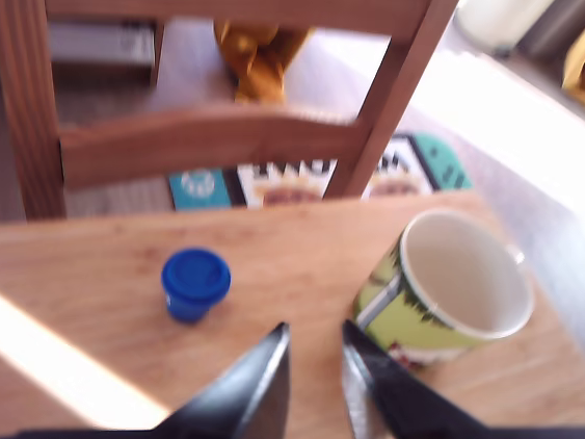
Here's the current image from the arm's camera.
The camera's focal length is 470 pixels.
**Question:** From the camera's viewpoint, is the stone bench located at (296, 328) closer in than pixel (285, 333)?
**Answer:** I can't find the stone bench in this picture.

**Question:** capsule visible?
**Answer:** Yep

**Question:** At which pixel can you see the table, and how far away, in centimeters?
**Answer:** (84, 280), 25 centimeters

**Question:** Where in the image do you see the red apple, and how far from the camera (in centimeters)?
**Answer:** I don't see the red apple anywhere in the frame.

